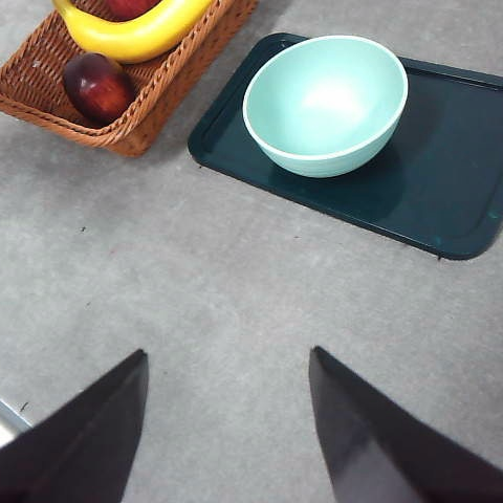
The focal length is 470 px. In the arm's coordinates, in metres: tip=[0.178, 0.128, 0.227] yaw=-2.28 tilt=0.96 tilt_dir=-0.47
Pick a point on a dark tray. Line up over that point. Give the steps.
Dark tray: pixel (438, 191)
Going straight down, the gripper lands at: (332, 468)
Gap right in the image ≈ 0.100 m
Gap up in the image ≈ 0.183 m
Image right, in the arm's axes = (cos(yaw), sin(yaw)) = (cos(-2.28), sin(-2.28)) = (-0.651, -0.759)
Image up, in the arm's axes = (-sin(yaw), cos(yaw)) = (0.759, -0.651)
Move = gap right · image right + gap up · image up = 0.100 · (-0.651, -0.759) + 0.183 · (0.759, -0.651) = (0.074, -0.195) m
New position = tip + move = (0.178, 0.128) + (0.074, -0.195) = (0.252, -0.067) m
Length of the move = √(0.074² + (-0.195)²) = 0.209 m
Lined up to begin with (within 0.02 m)? 0.209 ≥ 0.02, so no
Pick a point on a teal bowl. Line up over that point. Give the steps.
Teal bowl: pixel (324, 104)
Going straight down, the gripper lands at: (332, 468)
Gap right in the image ≈ 0.028 m
Gap up in the image ≈ 0.280 m
Image right, in the arm's axes = (cos(yaw), sin(yaw)) = (cos(-2.28), sin(-2.28)) = (-0.651, -0.759)
Image up, in the arm's axes = (-sin(yaw), cos(yaw)) = (0.759, -0.651)
Move = gap right · image right + gap up · image up = 0.028 · (-0.651, -0.759) + 0.280 · (0.759, -0.651) = (0.194, -0.204) m
New position = tip + move = (0.178, 0.128) + (0.194, -0.204) = (0.372, -0.076) m
Length of the move = √(0.194² + (-0.204)²) = 0.282 m
Lined up to begin with (within 0.02 m)? 0.282 ≥ 0.02, so no
